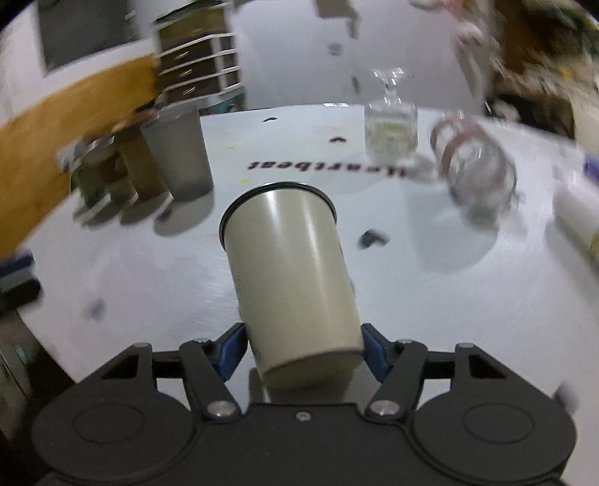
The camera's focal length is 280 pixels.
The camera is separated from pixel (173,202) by 13 in.
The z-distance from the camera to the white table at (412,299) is 7 in.
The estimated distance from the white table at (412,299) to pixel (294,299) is 4 in.
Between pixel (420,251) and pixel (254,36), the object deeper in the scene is pixel (254,36).
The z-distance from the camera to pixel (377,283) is 8 in.
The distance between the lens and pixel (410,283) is 8 in.
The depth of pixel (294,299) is 4 in.
